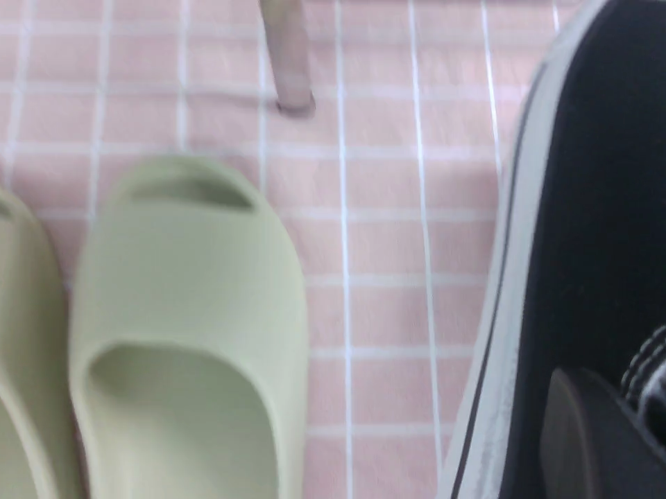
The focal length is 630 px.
Prompt: Quick check: how far is the surface at (x=326, y=29) from the surface at (x=385, y=266) (centimetres)?
Response: roughly 16.6 cm

Prompt: what is distance of the surface at (x=385, y=266) to the camera
(Unit: centimetres)
Response: roughly 37.1 cm

Prompt: Is the camera more than 64 cm away from the surface at (x=292, y=123)?
Response: nope

Prompt: Length of the straight line joining the surface at (x=89, y=130) and the surface at (x=292, y=123) (centimetres)?
Response: roughly 12.3 cm

